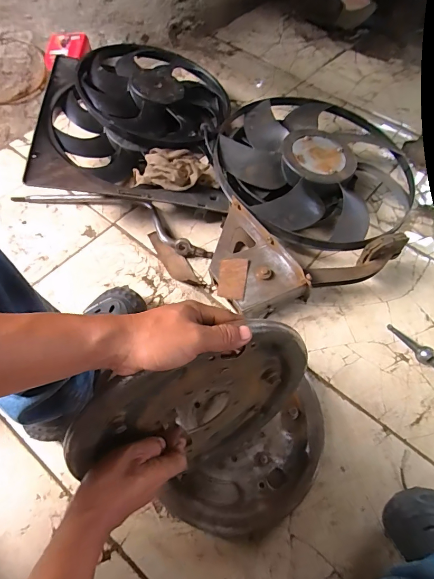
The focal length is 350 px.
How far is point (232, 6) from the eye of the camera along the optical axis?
45.78 inches

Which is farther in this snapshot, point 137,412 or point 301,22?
point 301,22

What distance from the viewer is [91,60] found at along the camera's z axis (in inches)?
32.60

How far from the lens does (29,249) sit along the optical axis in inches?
29.23

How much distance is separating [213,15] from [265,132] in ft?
2.146

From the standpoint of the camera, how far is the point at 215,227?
2.602ft

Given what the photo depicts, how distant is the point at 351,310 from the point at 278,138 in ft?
1.354

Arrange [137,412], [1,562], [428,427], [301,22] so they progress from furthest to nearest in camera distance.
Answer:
[301,22], [428,427], [1,562], [137,412]

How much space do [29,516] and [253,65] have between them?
1200 mm

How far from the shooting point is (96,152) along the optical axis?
0.786 metres

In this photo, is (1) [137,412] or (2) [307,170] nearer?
(1) [137,412]

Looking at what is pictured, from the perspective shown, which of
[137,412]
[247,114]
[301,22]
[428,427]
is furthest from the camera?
[301,22]

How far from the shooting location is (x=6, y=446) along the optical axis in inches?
21.98

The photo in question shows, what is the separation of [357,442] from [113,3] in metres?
1.466

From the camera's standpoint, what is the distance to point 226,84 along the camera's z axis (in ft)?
3.341

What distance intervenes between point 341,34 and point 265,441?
1.193 m

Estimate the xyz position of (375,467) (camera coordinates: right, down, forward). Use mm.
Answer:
(254, 284, 562)

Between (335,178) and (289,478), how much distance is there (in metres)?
0.572

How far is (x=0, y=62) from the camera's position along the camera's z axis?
3.392 feet

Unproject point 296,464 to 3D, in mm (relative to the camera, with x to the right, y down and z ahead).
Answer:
(123, 270, 542)

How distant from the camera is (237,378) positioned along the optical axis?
1.372 ft

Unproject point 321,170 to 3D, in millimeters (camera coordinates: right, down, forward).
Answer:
(221, -251, 740)

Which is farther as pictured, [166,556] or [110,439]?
[166,556]
